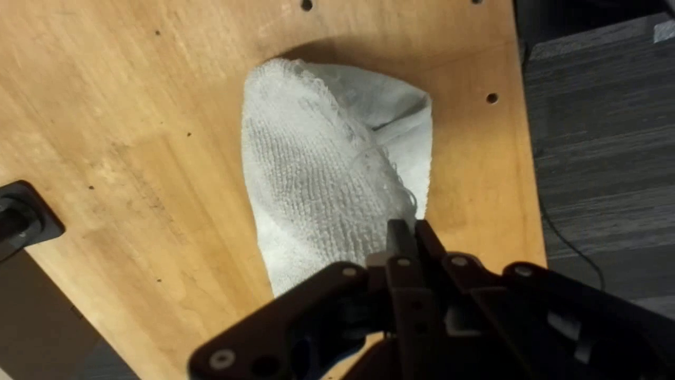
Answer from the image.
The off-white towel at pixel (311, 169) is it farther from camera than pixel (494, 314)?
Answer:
yep
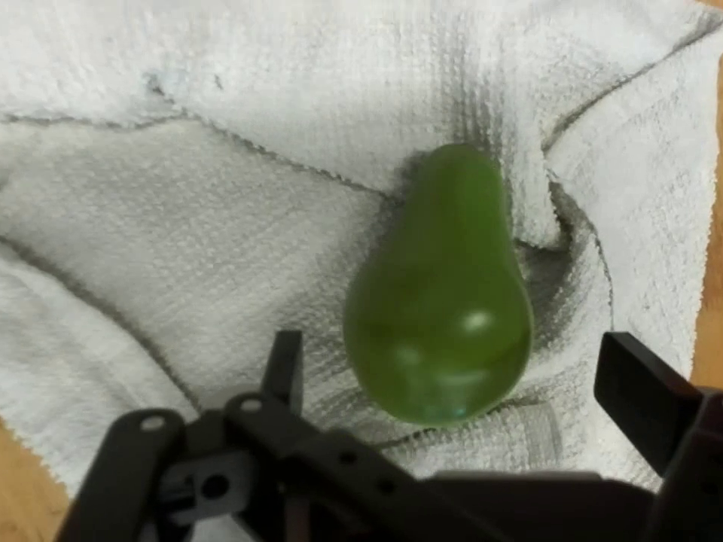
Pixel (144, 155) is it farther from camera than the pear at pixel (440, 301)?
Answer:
yep
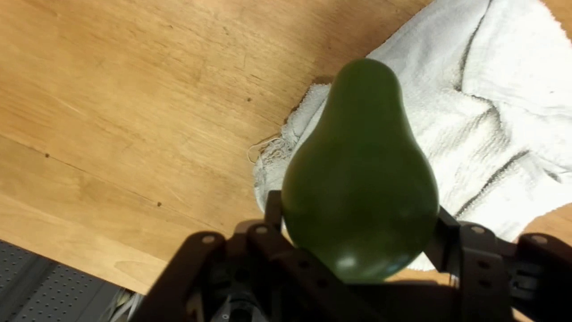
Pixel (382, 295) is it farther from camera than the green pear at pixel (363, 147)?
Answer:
nope
